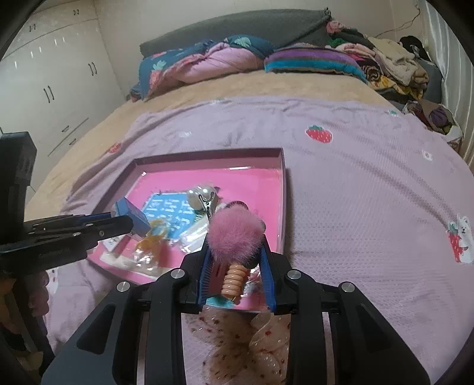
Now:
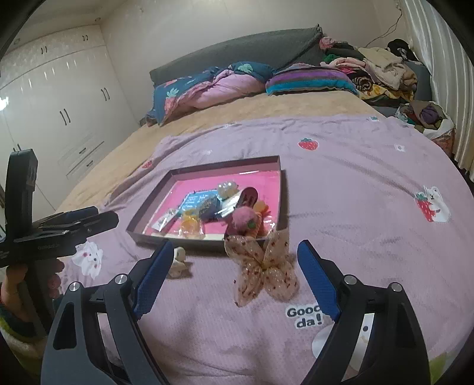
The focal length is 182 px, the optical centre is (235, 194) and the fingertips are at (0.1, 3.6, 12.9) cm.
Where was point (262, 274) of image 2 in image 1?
[246, 356]
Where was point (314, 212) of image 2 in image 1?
[332, 250]
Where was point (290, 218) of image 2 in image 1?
[295, 256]
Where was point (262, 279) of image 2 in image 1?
[245, 361]
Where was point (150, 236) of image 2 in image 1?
[98, 259]
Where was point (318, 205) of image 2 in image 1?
[338, 237]
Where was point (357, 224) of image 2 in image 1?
[389, 273]
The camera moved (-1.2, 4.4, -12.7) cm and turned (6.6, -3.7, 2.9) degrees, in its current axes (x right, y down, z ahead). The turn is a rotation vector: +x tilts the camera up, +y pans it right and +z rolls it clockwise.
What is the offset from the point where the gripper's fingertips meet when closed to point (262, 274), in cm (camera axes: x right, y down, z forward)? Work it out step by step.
Match in image 1: (246, 356)
Lens distortion: too large to triangulate
Depth by eye ~ 21.9 cm
Right of the camera ~ 3.6 cm
Down from the camera ~ 10.5 cm
Offset = (right, down, depth) - fingertips = (3.6, 10.5, 21.9) - (0.1, 3.6, 12.9) = (3.5, 6.9, 9.0) cm
Between the fingers? no
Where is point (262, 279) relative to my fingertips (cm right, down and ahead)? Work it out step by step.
Match in image 1: (245, 361)
Lens distortion: too large to triangulate
Depth by eye ~ 21.6 cm
Right of the camera ~ 3.5 cm
Down from the camera ~ 10.9 cm
Offset = (right, down, depth) - fingertips = (3.5, 10.9, 21.6) - (0.1, 3.6, 12.9) = (3.4, 7.3, 8.7) cm
Between the fingers? no
